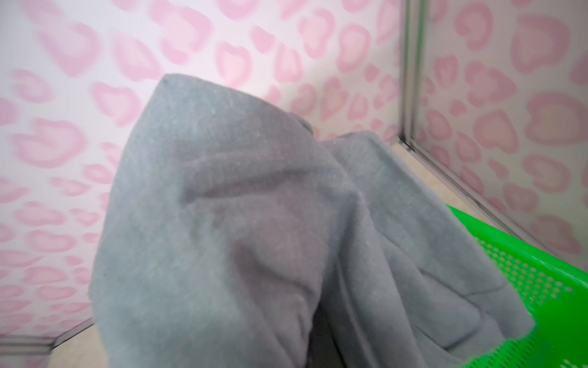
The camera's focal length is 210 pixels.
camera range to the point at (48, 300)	521 mm
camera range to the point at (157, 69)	299 mm
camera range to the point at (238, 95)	88 mm
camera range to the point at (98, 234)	442 mm
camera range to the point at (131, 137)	86 mm
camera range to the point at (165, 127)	84 mm
